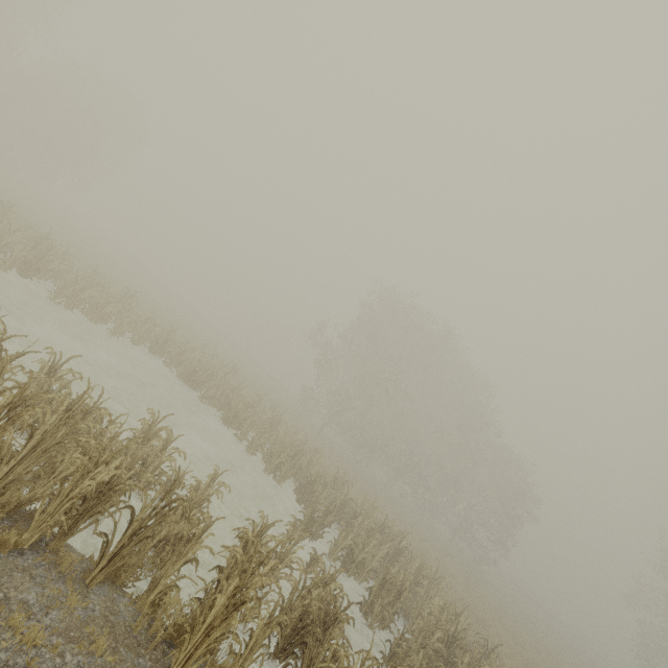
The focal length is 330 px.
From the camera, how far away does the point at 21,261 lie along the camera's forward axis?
13.5 meters

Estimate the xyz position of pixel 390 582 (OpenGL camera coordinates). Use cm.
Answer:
(172, -752, -1009)

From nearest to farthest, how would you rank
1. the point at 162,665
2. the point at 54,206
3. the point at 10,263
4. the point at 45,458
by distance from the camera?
the point at 162,665 → the point at 45,458 → the point at 10,263 → the point at 54,206

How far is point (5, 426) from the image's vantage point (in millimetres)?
4387

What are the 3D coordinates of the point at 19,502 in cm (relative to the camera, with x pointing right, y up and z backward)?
(-452, -242, -479)

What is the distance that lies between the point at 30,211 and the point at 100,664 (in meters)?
32.2

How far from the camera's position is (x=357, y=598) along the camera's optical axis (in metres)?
11.3

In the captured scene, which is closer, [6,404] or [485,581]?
[6,404]

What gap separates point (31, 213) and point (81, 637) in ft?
105

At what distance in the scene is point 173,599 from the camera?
4832 mm

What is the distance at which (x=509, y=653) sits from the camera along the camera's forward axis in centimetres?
1609

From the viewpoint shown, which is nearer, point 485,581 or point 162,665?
point 162,665

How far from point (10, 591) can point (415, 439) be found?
108ft

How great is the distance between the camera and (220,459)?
1384 centimetres

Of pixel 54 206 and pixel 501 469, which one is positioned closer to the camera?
pixel 501 469

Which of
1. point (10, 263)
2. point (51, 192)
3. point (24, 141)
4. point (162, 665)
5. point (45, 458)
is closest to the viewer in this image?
point (162, 665)

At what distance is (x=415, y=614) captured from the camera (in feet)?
37.0

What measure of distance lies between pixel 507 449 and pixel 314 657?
34.5 m

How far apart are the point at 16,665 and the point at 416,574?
12.5 m

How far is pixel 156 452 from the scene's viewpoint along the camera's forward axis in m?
7.86

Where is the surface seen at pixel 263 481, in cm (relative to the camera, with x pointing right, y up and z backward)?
(-309, -648, -1466)

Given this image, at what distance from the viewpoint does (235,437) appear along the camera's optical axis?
16.0m

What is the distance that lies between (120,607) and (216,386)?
540 inches
